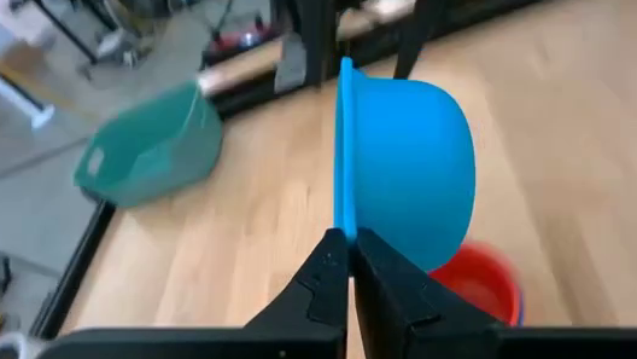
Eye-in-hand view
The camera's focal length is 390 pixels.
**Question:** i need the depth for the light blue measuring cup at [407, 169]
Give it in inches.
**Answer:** 4.3

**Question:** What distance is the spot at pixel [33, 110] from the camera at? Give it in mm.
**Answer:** 3932

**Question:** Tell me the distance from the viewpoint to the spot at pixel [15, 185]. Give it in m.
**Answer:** 3.158

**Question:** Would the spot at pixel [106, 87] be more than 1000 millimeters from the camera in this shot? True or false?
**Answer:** true

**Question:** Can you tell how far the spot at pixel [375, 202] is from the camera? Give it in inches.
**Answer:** 4.3

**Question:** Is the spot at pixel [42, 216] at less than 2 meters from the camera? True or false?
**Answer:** false

